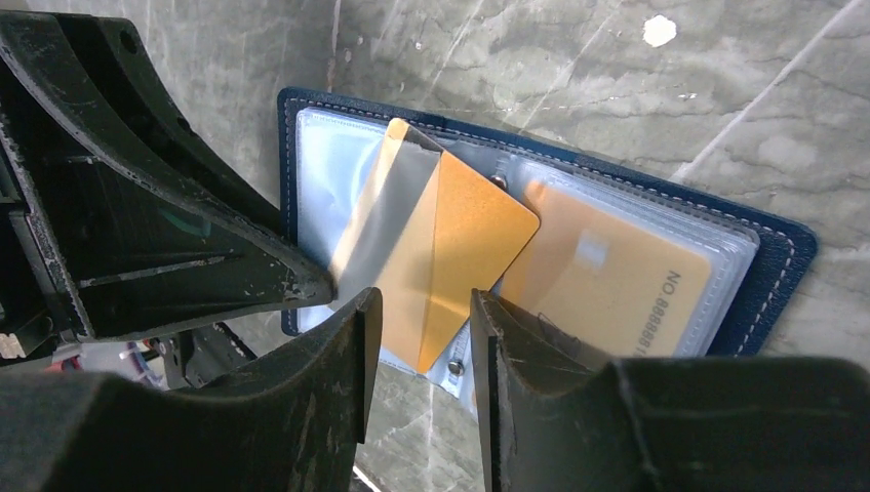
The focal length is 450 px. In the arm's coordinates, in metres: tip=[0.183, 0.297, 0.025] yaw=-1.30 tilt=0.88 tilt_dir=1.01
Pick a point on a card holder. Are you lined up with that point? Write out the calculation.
Card holder: pixel (787, 240)
Going straight down, the gripper lands at: (435, 295)
Offset right in the picture ~ 0.092 m
Offset up in the picture ~ 0.033 m
Picture right, in the arm's axes = (cos(yaw), sin(yaw)) = (cos(-1.30), sin(-1.30)) = (0.267, -0.964)
Picture up, in the arm's axes = (-sin(yaw), cos(yaw)) = (0.964, 0.267)
Move = offset right * picture right + offset up * picture up = 0.092 * (0.267, -0.964) + 0.033 * (0.964, 0.267) = (0.056, -0.080) m
Target = tip + move = (0.183, 0.297) + (0.056, -0.080) = (0.239, 0.217) m
Length of the move = sqrt(0.056**2 + (-0.080)**2) = 0.098 m
Lined up (within 0.02 m)? 0.098 >= 0.02, so no
